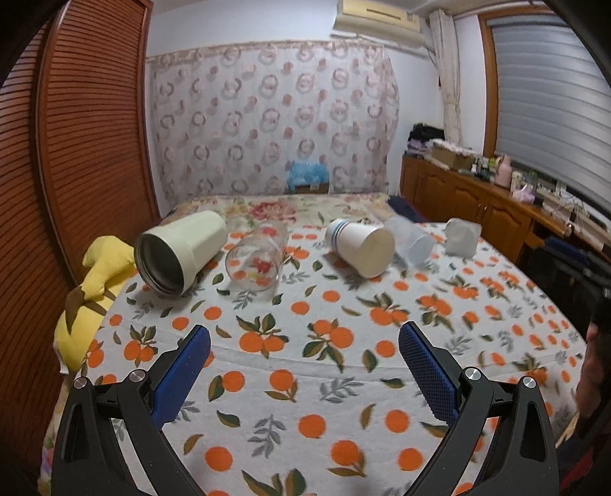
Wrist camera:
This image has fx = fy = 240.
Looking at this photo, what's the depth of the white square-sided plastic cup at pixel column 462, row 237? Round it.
34 cm
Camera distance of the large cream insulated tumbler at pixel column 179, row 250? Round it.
24 cm
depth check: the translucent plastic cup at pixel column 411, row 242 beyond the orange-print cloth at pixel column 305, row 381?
yes
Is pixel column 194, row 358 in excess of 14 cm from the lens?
no
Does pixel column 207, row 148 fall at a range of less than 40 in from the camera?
no
